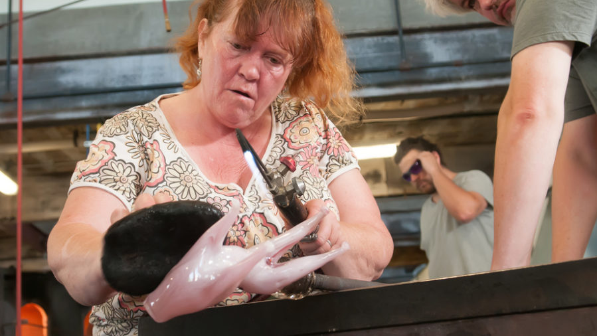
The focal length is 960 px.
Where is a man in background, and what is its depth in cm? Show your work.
Location: (450, 210)
Edge pixels: (420, 137), (475, 271)
Size in pixels = √((475 - 420)² + (271 - 137)²) = 145 px
True size ≈ 57.4 cm
Distance = focal length × true size / size in pixels = 960 × 57.4 / 145 = 380.0 cm
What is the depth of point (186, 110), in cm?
180.2
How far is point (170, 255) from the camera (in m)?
1.134
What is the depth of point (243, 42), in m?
1.753
